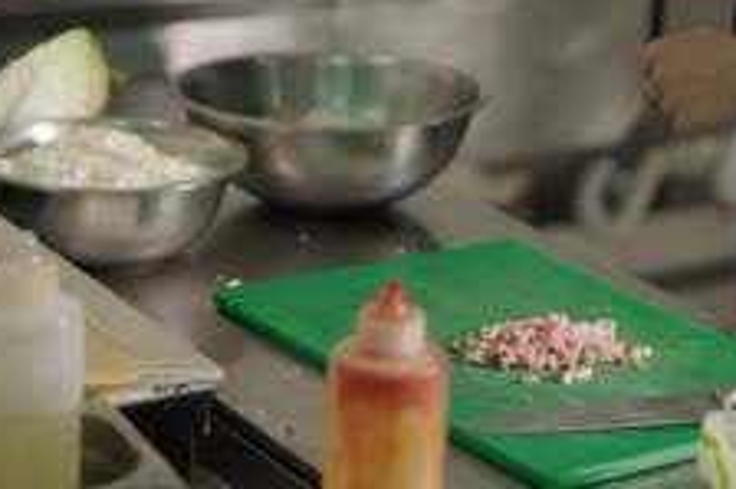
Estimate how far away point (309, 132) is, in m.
1.995
